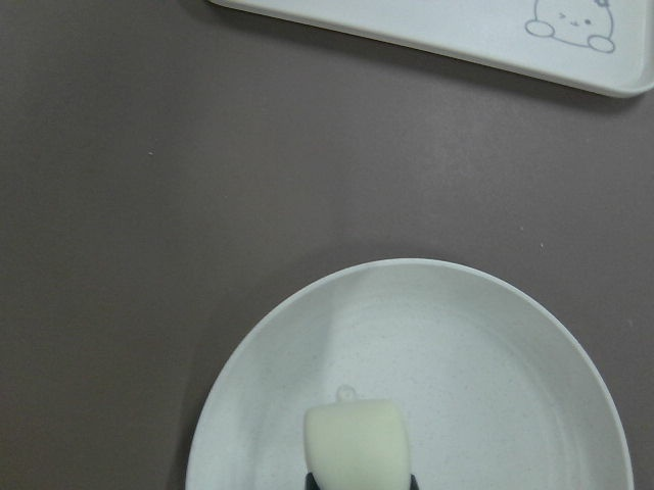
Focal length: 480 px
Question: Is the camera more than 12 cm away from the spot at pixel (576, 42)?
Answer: yep

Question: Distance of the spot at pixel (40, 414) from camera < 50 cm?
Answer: yep

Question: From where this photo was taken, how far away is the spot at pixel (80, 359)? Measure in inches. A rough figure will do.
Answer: 9 in

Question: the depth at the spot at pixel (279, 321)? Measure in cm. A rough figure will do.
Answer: 22 cm

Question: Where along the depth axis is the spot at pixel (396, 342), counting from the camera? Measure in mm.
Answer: 244 mm

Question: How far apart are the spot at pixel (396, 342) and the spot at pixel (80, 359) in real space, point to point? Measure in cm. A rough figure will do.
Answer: 16 cm

